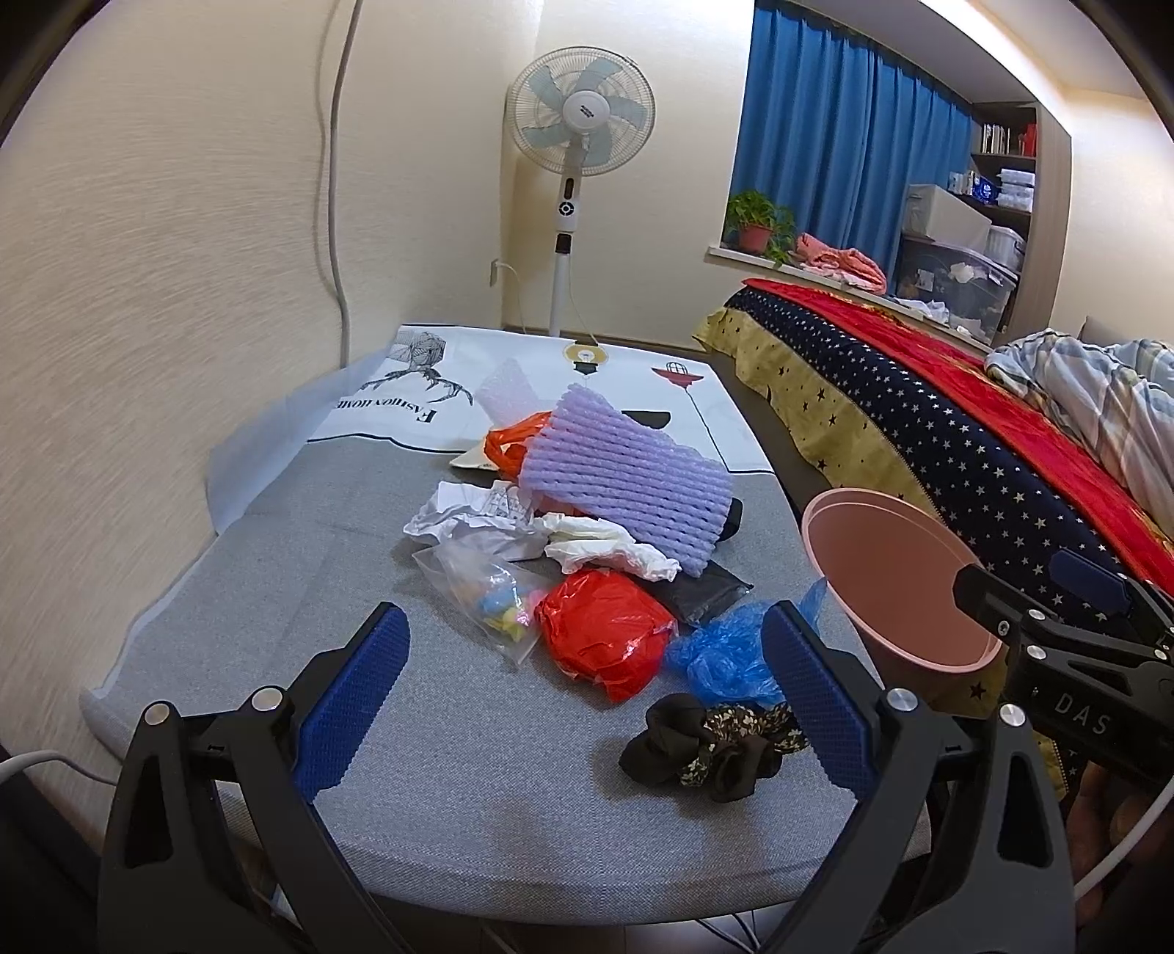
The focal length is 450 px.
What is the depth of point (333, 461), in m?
0.360
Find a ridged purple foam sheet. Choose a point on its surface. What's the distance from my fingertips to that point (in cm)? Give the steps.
Where the fingertips would meet: pixel (586, 597), depth ≈ 13.1 cm
Ridged purple foam sheet: pixel (593, 459), depth ≈ 30.6 cm
Ahead = object depth - fingertip depth = 30.6 - 13.1 = 17.5 cm
Right of the fingertips ≈ 0.4 cm
Down from the fingertips ≈ -4.8 cm
Straight-line distance = √(ahead² + right² + down²) = √(17.5² + 0.4² + (-4.8)²) = 18.2 cm
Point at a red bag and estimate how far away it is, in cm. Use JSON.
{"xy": [605, 630], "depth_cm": 22.4}
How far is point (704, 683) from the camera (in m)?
0.212
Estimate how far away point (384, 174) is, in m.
0.432
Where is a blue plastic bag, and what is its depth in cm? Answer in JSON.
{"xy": [723, 664], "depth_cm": 21.8}
